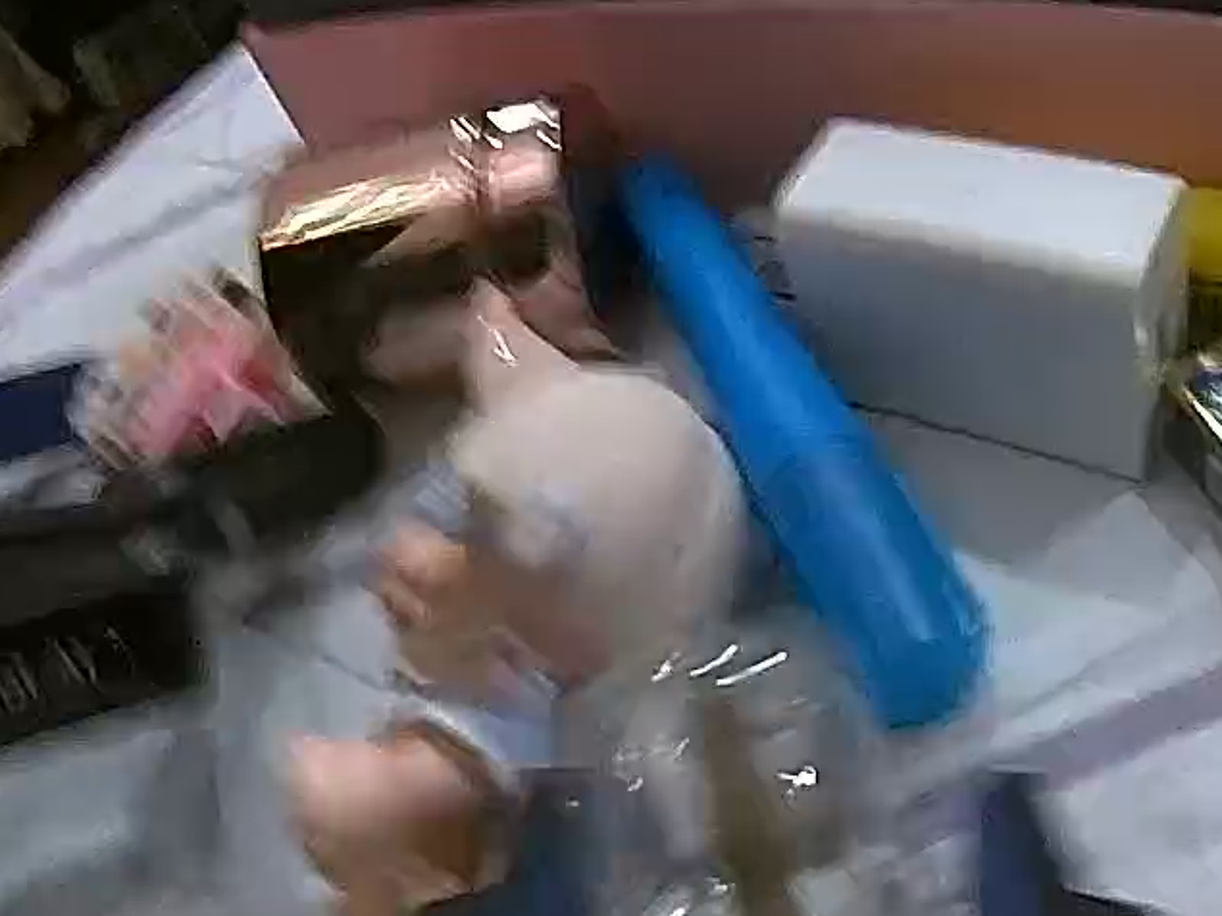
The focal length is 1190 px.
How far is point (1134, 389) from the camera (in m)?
0.140
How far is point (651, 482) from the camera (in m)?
0.133
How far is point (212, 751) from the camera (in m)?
0.158
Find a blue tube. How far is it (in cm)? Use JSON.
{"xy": [845, 522], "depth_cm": 13.6}
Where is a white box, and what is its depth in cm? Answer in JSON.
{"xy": [972, 289], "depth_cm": 14.0}
